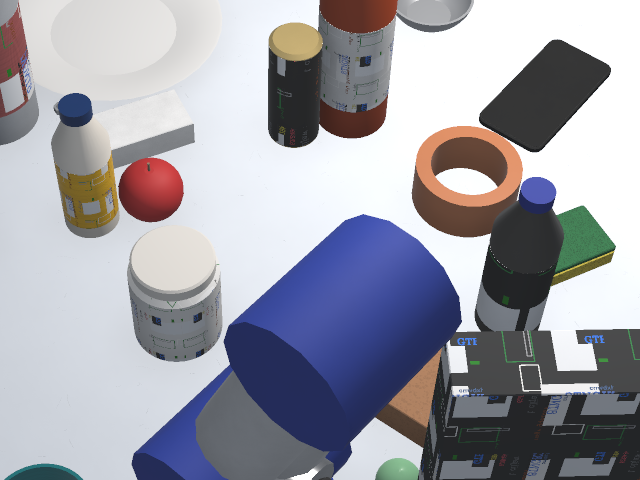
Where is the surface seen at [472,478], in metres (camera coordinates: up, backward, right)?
(-0.177, -1.013, 0.113)

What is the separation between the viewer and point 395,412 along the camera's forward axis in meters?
1.190

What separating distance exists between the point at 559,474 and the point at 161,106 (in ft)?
1.986

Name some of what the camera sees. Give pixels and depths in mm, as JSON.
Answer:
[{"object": "bottle", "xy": [520, 261], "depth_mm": 1173}, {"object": "can", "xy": [294, 84], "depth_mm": 1336}]

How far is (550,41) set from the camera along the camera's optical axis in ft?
4.969

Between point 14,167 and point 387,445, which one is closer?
point 387,445

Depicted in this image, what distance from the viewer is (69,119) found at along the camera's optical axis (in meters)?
1.218

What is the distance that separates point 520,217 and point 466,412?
0.885ft

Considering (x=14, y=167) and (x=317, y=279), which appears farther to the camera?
(x=14, y=167)

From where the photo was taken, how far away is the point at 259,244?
1.336 m

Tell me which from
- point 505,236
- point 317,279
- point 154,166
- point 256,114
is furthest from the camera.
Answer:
point 256,114

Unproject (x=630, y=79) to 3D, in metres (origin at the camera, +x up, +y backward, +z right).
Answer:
(0.176, -1.492, 0.340)

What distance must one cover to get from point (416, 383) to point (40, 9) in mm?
635

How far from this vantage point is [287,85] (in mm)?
1339

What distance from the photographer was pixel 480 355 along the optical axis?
0.940 metres

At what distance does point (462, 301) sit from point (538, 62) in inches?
13.14

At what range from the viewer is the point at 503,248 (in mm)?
1175

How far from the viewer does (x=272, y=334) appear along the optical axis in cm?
78.6
